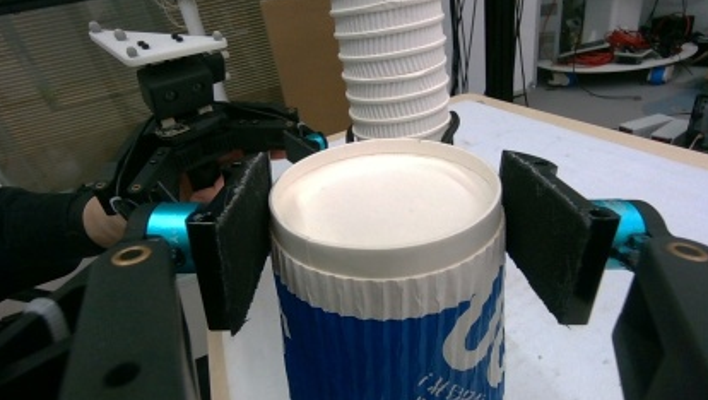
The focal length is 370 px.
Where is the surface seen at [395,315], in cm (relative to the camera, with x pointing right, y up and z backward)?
(0.9, -2.6, -8.3)

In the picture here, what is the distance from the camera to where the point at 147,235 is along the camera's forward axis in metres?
0.08

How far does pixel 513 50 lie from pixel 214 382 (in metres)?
1.47

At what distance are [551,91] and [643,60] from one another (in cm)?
54.4

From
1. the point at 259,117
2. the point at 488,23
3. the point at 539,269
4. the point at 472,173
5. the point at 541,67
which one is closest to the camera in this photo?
the point at 539,269

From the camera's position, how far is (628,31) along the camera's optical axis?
2460mm

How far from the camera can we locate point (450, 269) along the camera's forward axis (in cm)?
8.1

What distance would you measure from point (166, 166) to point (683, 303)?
244 millimetres

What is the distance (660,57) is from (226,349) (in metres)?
3.11

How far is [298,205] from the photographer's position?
102 mm

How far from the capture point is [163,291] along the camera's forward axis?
0.06 meters

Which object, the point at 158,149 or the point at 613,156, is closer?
the point at 158,149

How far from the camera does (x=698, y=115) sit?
1265mm

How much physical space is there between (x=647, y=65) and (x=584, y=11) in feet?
2.13

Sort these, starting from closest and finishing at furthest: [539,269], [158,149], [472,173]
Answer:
1. [539,269]
2. [472,173]
3. [158,149]

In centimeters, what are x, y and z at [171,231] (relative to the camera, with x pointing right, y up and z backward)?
(-4.1, -0.7, -8.3)

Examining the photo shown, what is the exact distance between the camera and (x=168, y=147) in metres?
0.24

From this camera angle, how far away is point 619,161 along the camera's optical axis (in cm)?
42.8

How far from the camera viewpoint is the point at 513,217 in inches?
4.05

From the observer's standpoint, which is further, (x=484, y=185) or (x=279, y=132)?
(x=279, y=132)

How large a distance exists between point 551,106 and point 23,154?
10.829 feet

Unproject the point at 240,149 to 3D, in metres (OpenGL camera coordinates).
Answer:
(-0.083, 0.037, -0.273)

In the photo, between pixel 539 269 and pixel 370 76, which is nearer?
pixel 539 269
